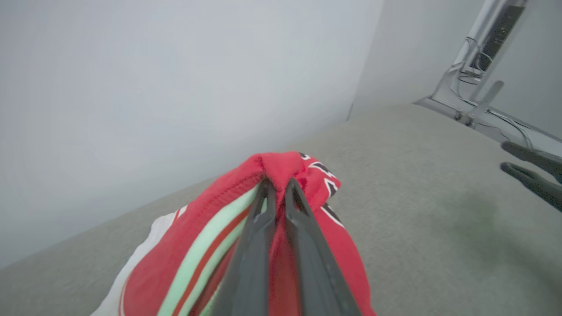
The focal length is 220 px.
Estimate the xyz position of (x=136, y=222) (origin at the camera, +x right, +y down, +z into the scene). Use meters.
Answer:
(-0.199, 0.099, 0.299)

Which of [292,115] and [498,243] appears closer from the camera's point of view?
[498,243]

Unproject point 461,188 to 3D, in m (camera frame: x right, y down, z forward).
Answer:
(0.311, 0.063, 0.361)

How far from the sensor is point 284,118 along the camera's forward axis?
1.649 feet

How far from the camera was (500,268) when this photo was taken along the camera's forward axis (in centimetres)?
26.3

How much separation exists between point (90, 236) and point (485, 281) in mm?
511

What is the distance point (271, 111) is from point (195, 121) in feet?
0.53

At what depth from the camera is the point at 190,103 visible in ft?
1.24

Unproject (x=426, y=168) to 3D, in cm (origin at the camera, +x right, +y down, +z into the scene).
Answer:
(27.0, 3.0, 39.5)

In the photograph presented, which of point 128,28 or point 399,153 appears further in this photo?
point 399,153

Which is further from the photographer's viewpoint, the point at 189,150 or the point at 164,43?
the point at 189,150

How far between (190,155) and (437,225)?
1.431 ft

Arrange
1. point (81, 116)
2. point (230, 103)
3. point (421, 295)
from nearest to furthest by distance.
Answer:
point (421, 295)
point (81, 116)
point (230, 103)

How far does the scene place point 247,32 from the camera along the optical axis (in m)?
0.36

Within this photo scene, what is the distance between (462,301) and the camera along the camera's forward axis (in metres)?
0.23

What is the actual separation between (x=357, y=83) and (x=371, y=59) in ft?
0.21

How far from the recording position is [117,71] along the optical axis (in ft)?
0.98

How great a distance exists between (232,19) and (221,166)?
0.948 ft

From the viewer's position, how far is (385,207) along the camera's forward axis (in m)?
0.33

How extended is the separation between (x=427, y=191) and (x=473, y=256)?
11.0cm

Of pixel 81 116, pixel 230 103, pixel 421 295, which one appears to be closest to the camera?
pixel 421 295

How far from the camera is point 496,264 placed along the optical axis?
0.872ft

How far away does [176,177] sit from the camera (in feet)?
1.45
